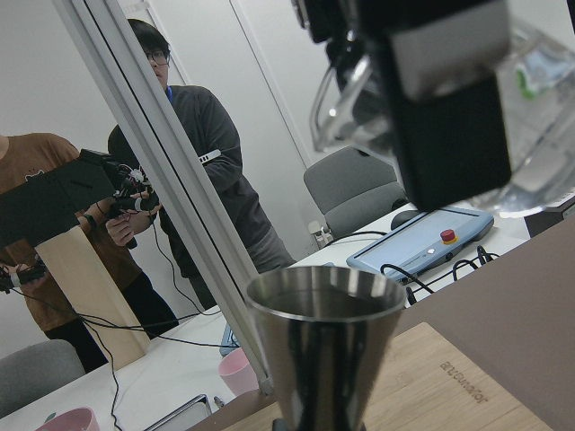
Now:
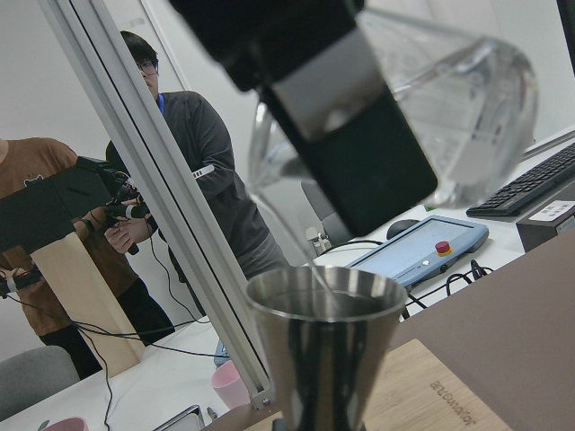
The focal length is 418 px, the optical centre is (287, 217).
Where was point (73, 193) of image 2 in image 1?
[76, 186]
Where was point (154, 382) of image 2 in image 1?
[160, 374]
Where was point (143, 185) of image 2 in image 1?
[150, 169]
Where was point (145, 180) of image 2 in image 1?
[153, 165]
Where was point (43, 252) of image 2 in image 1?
[48, 245]
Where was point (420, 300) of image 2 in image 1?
[428, 286]
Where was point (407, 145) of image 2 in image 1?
moved
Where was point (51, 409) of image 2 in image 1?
[58, 401]
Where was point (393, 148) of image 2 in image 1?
moved
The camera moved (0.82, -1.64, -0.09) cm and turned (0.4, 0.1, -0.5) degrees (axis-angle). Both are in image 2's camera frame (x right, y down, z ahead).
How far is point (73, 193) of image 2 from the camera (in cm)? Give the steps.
In image 1: (76, 186)
Lens distortion: small
With the camera's turn undone = (76, 186) rotated by (-0.4, -0.1, 0.5) degrees = (75, 187)
Disparity in y = 187 - 193 = -6 px, too small to triangulate
Depth ≈ 104.6 cm
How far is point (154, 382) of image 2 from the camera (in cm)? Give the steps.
In image 1: (160, 374)
Lens distortion: small
With the camera's turn undone = (160, 374) rotated by (-0.4, -0.1, 0.5) degrees = (157, 376)
Disparity in y = 376 - 382 = -6 px, too small to triangulate
Depth ≈ 99.9 cm
